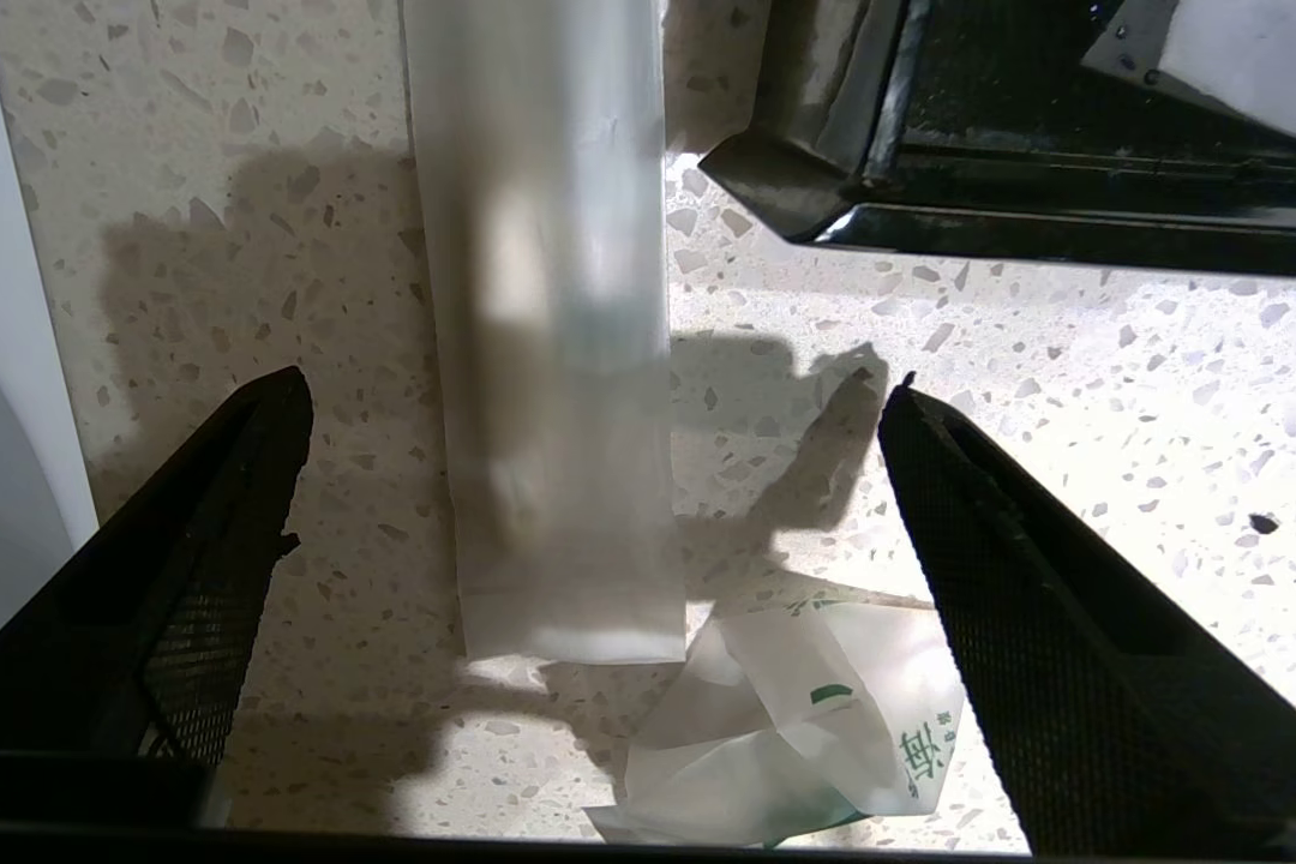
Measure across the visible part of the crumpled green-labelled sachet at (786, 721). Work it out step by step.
Actual size ≈ 5.8 cm
Edges: (647, 716), (958, 729)
Size in pixels = √((958 - 647)² + (729 - 716)²) = 311 px
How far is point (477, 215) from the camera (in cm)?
12.0
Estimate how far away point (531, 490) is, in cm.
14.1
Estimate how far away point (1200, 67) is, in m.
0.095
